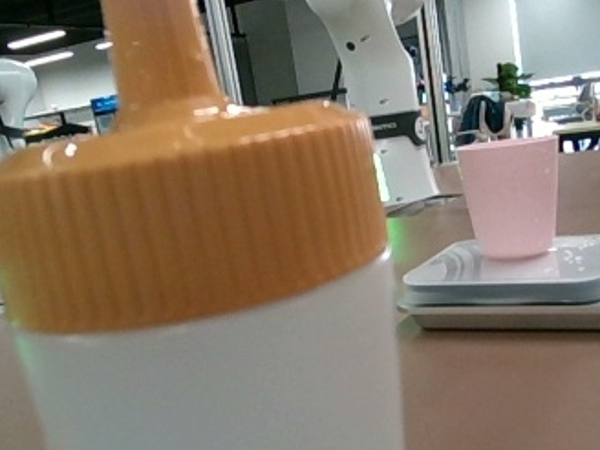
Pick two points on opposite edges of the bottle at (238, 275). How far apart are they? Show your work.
Real size ≈ 4.5 cm
Edge pixels: (10, 317), (386, 248)
Apparent size = sqrt((386 - 10)^2 + (317 - 248)^2) = 382 px
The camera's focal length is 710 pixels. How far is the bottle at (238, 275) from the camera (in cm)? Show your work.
Distance = focal length * real size / apparent size = 710 * 4.5 / 382 = 8.4 cm
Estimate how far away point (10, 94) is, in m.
1.555
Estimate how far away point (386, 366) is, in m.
0.096
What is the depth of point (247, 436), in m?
0.082
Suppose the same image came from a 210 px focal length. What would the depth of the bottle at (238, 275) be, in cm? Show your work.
Distance = focal length * real size / apparent size = 210 * 4.5 / 382 = 2.5 cm
